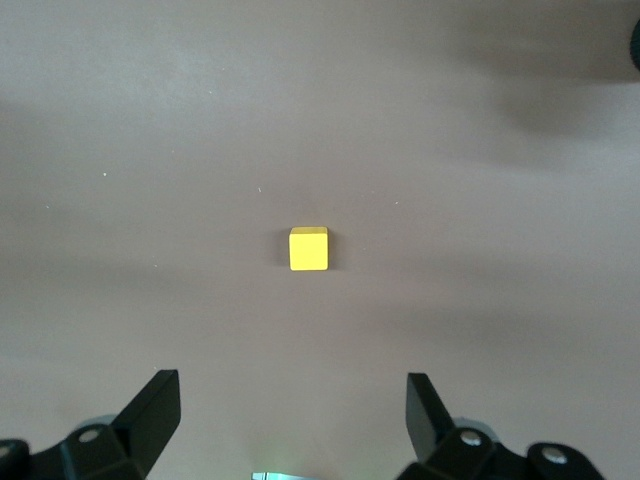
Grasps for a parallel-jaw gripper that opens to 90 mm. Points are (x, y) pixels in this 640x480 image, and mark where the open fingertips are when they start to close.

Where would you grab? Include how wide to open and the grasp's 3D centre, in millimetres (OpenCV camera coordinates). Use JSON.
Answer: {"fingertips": [[285, 246], [335, 245]], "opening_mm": 69, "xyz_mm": [-17, 6, 537]}

